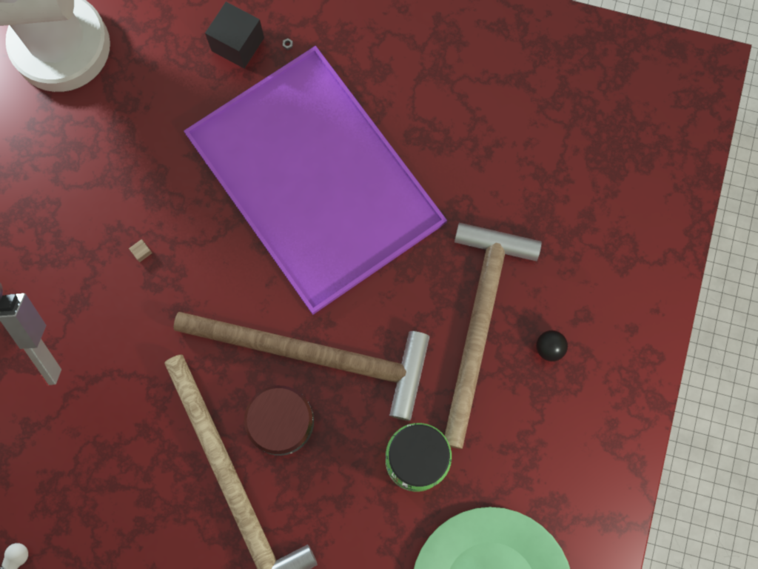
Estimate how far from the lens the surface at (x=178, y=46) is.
Roughly 4.5 ft.
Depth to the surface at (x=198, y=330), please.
Its depth is about 4.2 ft.
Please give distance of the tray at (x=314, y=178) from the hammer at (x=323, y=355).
It comes to 0.8 ft.
